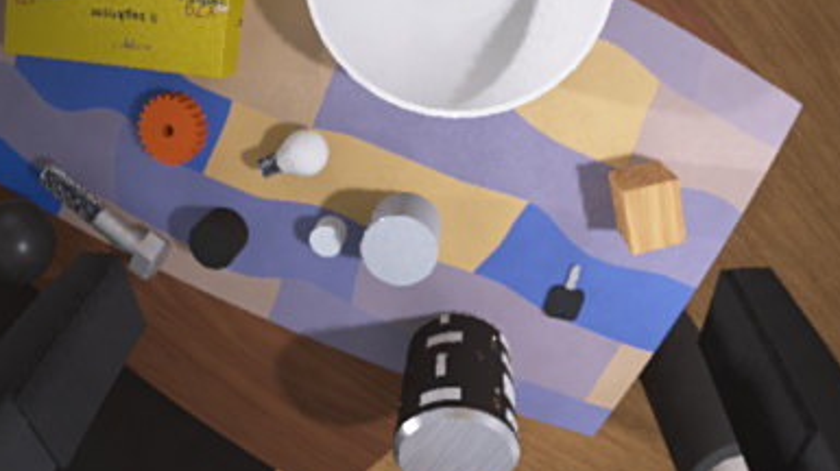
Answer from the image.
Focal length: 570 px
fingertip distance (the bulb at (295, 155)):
10.4in
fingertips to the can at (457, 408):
9.1in
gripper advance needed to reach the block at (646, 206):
8.5in
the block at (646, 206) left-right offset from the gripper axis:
right: 4.3in
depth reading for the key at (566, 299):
15.6in
